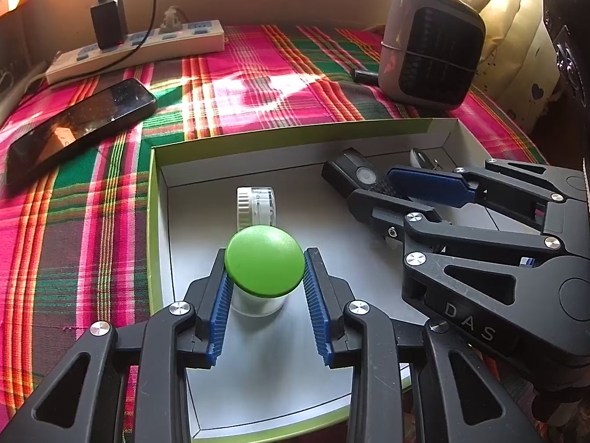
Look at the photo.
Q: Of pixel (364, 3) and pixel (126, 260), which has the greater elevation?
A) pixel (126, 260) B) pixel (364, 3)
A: B) pixel (364, 3)
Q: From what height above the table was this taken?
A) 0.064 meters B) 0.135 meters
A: B) 0.135 meters
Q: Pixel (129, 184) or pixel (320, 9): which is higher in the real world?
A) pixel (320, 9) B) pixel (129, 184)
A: A) pixel (320, 9)
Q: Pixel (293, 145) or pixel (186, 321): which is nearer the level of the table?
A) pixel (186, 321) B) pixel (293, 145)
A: B) pixel (293, 145)
